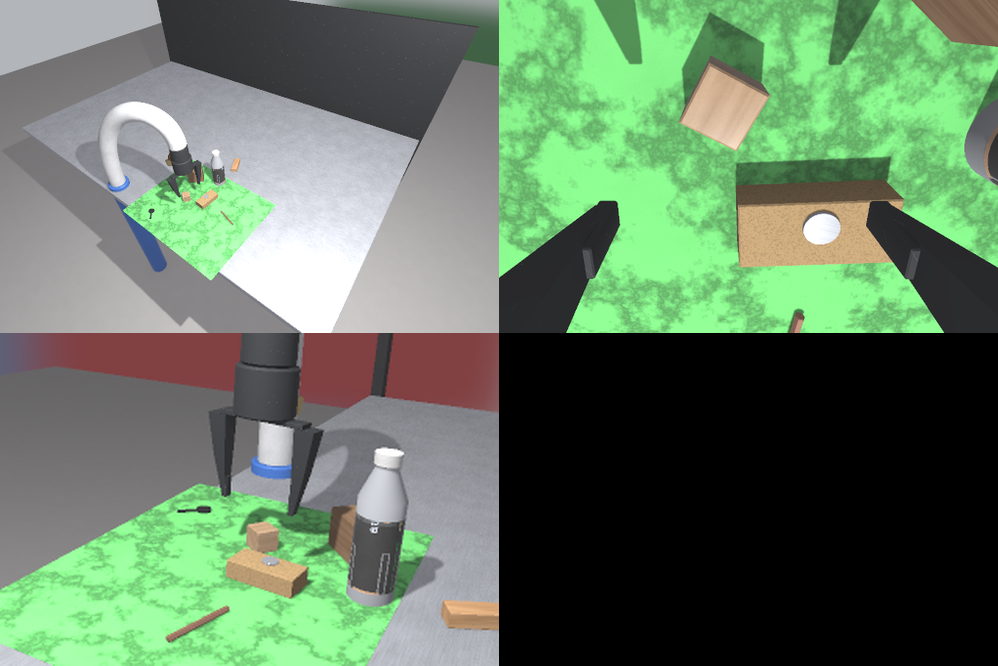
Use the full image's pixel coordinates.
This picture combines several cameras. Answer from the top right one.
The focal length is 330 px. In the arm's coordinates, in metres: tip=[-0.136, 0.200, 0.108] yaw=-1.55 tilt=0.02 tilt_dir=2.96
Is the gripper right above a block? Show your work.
Block: at (724, 104)
Where the gripper would land: (733, 142)
Gap right in the picture ≈ -0.006 m
Gap up in the picture ≈ 0.031 m
Picture right, in the arm's axes = (cos(yaw), sin(yaw)) = (cos(-1.55), sin(-1.55)) = (0.021, -1.000)
Picture up, in the arm's axes = (-sin(yaw), cos(yaw)) = (1.000, 0.021)
Move = gap right * picture right + gap up * picture up = -0.006 * (0.021, -1.000) + 0.031 * (1.000, 0.021) = (0.031, 0.007) m
New position = tip + move = (-0.136, 0.200) + (0.031, 0.007) = (-0.105, 0.207) m
Distance to move = sqrt(0.031^2 + 0.007^2) = 0.032 m
Lined up (within 0.02 m)? 0.032 >= 0.02, so no
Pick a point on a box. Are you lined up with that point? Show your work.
Box: at (787, 215)
Where the gripper would land: (733, 142)
Gap right in the picture ≈ 0.028 m
Gap up in the picture ≈ -0.033 m
Picture right, in the arm's axes = (cos(yaw), sin(yaw)) = (cos(-1.55), sin(-1.55)) = (0.021, -1.000)
Picture up, in the arm's axes = (-sin(yaw), cos(yaw)) = (1.000, 0.021)
Move = gap right * picture right + gap up * picture up = 0.028 * (0.021, -1.000) + (-0.033) * (1.000, 0.021) = (-0.032, -0.029) m
New position = tip + move = (-0.136, 0.200) + (-0.032, -0.029) = (-0.168, 0.171) m
Distance to move = sqrt((-0.032)^2 + (-0.029)^2) = 0.043 m
Lined up (within 0.02 m)? 0.043 >= 0.02, so no
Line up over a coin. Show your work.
Coin: at (821, 228)
Where the gripper would land: (733, 142)
Gap right in the picture ≈ 0.047 m
Gap up in the picture ≈ -0.039 m
Picture right, in the arm's axes = (cos(yaw), sin(yaw)) = (cos(-1.55), sin(-1.55)) = (0.021, -1.000)
Picture up, in the arm's axes = (-sin(yaw), cos(yaw)) = (1.000, 0.021)
Move = gap right * picture right + gap up * picture up = 0.047 * (0.021, -1.000) + (-0.039) * (1.000, 0.021) = (-0.038, -0.048) m
New position = tip + move = (-0.136, 0.200) + (-0.038, -0.048) = (-0.174, 0.152) m
Distance to move = sqrt((-0.038)^2 + (-0.048)^2) = 0.061 m
Lined up already (within 0.02 m)? 0.061 >= 0.02, so no
